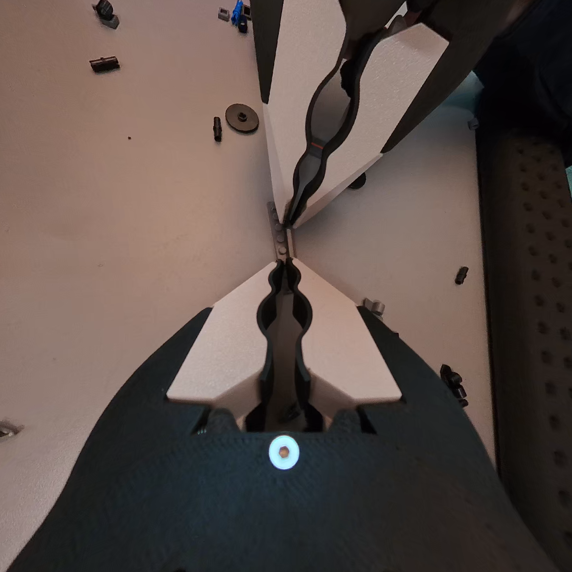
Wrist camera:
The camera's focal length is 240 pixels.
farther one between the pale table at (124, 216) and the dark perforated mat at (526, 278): the dark perforated mat
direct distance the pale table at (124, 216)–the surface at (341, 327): 14 centimetres
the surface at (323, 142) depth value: 19 centimetres
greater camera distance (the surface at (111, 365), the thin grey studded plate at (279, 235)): the thin grey studded plate at (279, 235)
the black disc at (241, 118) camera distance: 17 centimetres
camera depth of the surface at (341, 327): 9 centimetres
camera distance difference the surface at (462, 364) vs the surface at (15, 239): 6 centimetres
